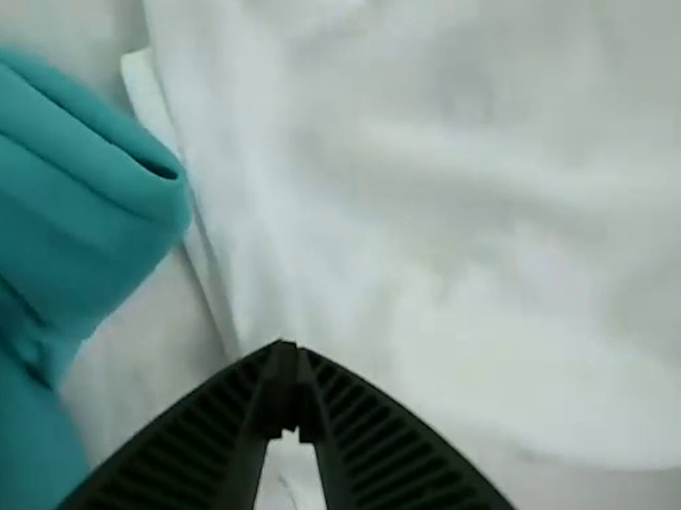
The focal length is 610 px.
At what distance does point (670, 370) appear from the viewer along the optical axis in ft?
0.593

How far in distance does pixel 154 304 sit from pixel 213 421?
0.079 metres

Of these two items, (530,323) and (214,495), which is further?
(530,323)

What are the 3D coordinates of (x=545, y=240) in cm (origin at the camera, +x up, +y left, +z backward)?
(0.4, -5.5, -16.6)

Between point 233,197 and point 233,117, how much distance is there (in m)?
0.020

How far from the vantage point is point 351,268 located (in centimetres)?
16.7

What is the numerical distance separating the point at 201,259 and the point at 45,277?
0.046 metres

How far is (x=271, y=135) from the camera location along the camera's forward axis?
15.6 cm

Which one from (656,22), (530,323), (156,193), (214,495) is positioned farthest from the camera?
(530,323)

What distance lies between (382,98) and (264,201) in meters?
0.040

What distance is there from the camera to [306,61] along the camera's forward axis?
0.150m

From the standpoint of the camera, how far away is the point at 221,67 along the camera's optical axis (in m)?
0.150

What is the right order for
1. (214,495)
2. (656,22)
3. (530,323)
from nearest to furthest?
1. (214,495)
2. (656,22)
3. (530,323)

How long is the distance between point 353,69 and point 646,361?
11.9 cm

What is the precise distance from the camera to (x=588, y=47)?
0.152 meters

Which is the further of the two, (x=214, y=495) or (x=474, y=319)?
(x=474, y=319)

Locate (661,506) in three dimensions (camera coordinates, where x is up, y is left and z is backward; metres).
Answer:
(-0.082, -0.104, -0.198)

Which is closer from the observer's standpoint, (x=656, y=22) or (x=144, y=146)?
(x=144, y=146)

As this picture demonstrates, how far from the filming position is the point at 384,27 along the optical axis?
148 millimetres

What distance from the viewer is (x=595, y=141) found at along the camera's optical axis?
0.521 feet

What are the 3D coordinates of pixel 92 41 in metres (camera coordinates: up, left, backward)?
(0.052, 0.060, -0.148)

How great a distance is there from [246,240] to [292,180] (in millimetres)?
20

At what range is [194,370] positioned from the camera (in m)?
0.178
